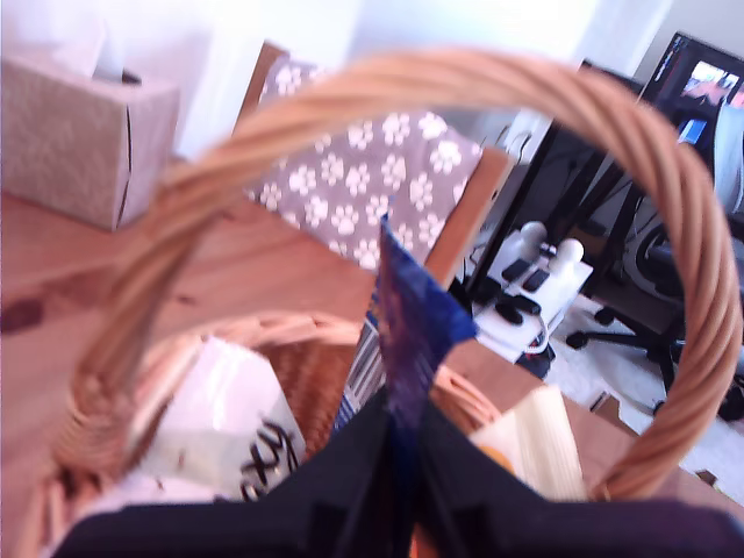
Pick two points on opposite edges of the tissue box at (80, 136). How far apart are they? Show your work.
Actual size ≈ 12.3 cm
Endpoints: (65, 213), (92, 77)
Size in pixels = √((92 - 65)² + (213 - 77)²) = 139 px
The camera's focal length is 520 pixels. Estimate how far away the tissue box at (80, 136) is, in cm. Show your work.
Distance from the camera = focal length × actual size / size in pixels = 520 × 12.3 / 139 = 46.0 cm
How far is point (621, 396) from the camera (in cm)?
193.3
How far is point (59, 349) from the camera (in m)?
0.341
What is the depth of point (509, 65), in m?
0.119
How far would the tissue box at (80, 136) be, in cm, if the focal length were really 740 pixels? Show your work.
Distance from the camera = focal length × actual size / size in pixels = 740 × 12.3 / 139 = 65.5 cm
